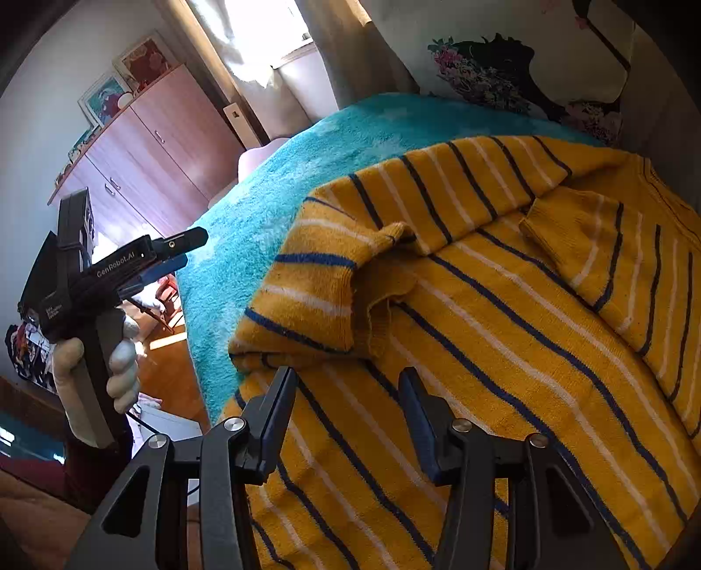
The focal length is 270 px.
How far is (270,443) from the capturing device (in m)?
0.074

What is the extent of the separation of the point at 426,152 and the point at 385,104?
0.907 ft

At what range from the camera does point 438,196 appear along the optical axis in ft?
0.541

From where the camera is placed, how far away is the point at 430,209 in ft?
0.545

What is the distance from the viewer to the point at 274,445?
3.00 inches

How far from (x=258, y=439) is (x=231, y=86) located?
1.267m

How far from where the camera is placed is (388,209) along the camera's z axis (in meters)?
0.168

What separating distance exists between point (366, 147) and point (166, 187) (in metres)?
1.528

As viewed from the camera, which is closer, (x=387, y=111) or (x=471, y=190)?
(x=471, y=190)

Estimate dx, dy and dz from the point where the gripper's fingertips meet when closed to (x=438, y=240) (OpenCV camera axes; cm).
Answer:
(6.0, -7.5, 3.7)

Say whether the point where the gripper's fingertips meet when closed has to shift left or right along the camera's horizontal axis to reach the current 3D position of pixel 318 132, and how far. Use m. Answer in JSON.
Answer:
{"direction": "left", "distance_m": 0.041}

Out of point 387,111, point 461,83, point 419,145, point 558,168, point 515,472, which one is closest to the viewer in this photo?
point 515,472

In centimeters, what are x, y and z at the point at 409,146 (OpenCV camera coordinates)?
(6.0, -14.6, 22.1)

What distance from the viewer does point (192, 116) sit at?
1074mm

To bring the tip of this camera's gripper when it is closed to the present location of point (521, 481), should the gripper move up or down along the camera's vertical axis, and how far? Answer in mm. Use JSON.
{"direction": "down", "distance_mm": 18}

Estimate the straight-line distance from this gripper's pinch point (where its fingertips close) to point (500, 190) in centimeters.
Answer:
16.0

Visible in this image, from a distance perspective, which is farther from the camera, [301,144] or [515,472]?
[301,144]

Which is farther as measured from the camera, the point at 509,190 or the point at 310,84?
the point at 310,84

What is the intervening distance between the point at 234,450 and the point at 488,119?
353 millimetres

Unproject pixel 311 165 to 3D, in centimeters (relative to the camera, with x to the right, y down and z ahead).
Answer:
(-3.8, -15.0, 27.0)

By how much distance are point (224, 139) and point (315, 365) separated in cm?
160.5

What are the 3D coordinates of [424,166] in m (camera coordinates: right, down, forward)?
(0.054, -0.092, 0.163)

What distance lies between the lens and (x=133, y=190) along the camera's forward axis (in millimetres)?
1095

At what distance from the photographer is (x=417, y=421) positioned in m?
0.084

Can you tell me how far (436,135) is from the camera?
22.3 cm

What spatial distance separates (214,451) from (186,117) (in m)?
1.701

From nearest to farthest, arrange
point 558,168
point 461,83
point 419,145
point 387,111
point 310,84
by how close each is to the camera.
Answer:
1. point 558,168
2. point 419,145
3. point 461,83
4. point 387,111
5. point 310,84
